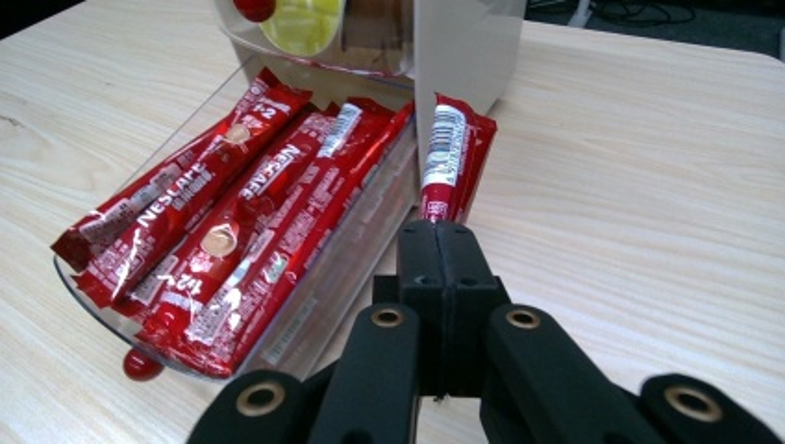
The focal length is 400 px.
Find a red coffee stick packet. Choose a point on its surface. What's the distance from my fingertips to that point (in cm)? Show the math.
Where the fingertips would meet: pixel (423, 245), depth ≈ 11.2 cm
Red coffee stick packet: pixel (119, 269), depth ≈ 17.5 cm
Ahead = object depth - fingertip depth = 17.5 - 11.2 = 6.3 cm
Right of the fingertips ≈ -12.8 cm
Down from the fingertips ≈ 1.4 cm
Straight-line distance = √(ahead² + right² + down²) = √(6.3² + (-12.8)² + 1.4²) = 14.3 cm
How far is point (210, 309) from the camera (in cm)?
16.8
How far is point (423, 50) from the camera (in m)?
0.17
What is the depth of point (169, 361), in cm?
15.3
